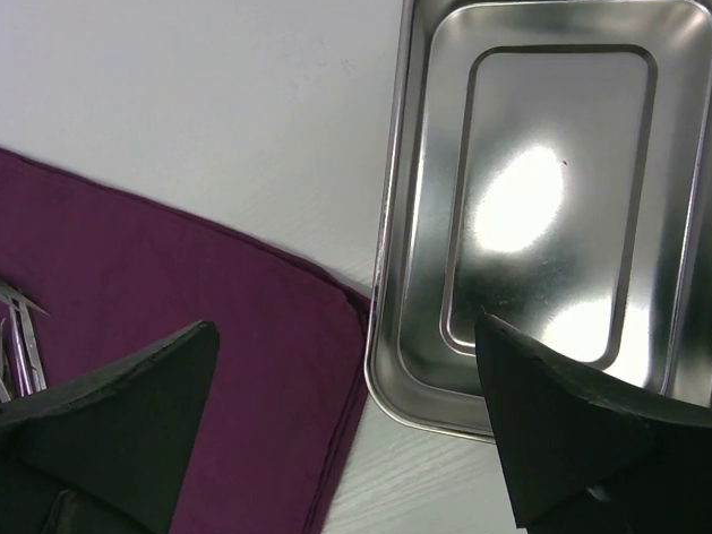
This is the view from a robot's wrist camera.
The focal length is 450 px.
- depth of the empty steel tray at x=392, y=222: 249 mm.
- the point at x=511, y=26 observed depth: 247 mm.
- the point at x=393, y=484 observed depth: 268 mm.
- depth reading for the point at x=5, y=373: 353 mm.
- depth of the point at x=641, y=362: 231 mm.
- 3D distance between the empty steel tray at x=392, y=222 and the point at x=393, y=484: 158 mm.
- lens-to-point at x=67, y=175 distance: 332 mm.
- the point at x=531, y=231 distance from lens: 246 mm.
